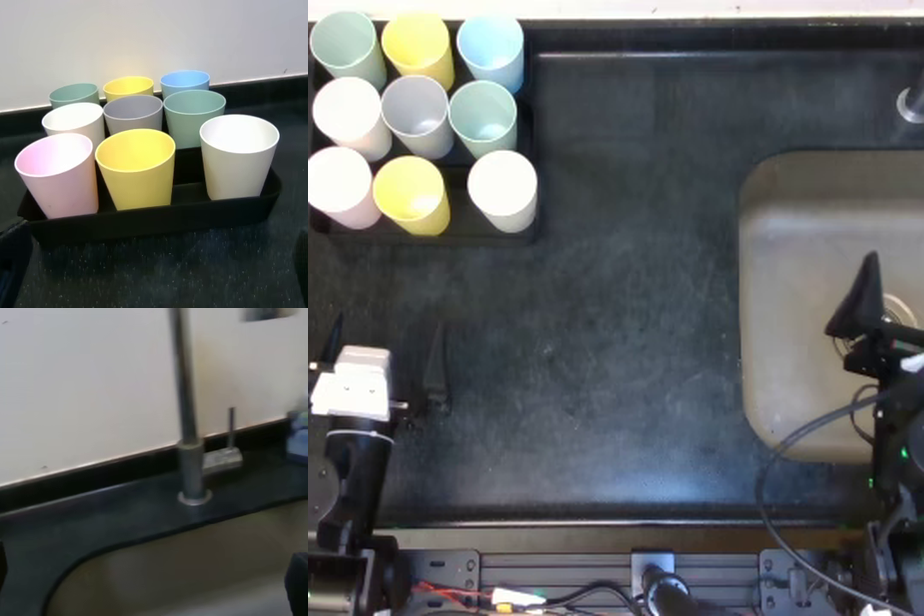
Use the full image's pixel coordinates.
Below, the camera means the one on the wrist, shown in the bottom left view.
approach-axis distance from the fingertips to the faucet located at <185, 403>: 29.6 cm
side shift to align with the faucet located at <185, 403>: right by 4.6 cm
